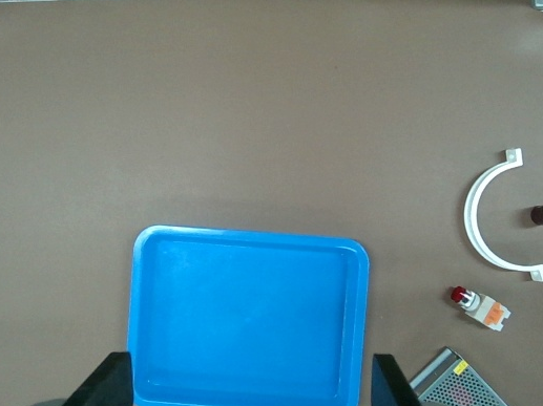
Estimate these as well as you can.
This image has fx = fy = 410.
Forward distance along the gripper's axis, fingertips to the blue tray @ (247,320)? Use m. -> 0.426 meters
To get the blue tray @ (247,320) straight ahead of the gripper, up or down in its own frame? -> down
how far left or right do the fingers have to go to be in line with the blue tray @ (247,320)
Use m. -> left by 0.035 meters
